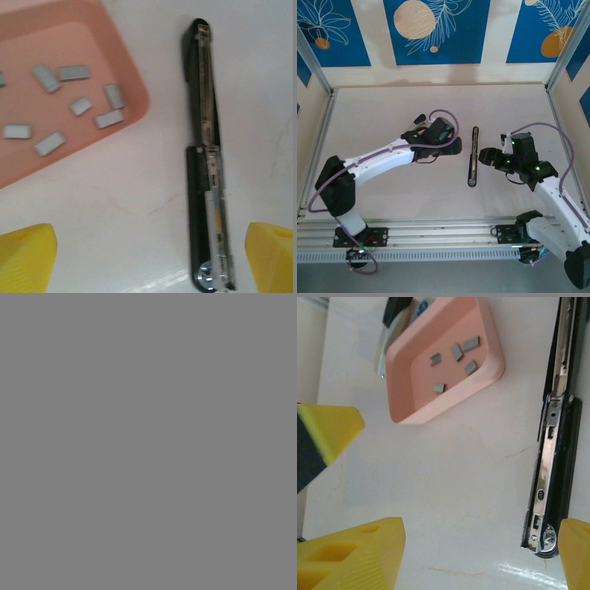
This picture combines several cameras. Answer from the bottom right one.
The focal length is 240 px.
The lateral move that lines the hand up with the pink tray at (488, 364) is 0.8 centimetres right.
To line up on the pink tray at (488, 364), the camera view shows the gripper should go up.
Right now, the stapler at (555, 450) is 13.4 centimetres from the gripper tips.
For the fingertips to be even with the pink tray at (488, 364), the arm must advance 19.3 centimetres.
